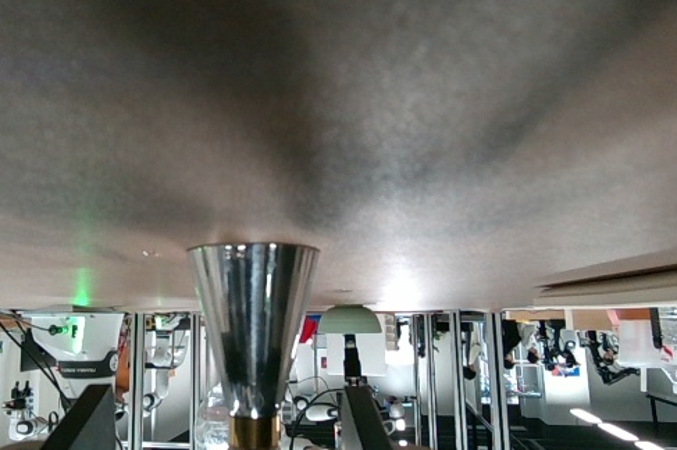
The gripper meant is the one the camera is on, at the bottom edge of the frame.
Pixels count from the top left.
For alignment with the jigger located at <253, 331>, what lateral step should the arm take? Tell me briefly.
9 mm to the right, more or less.
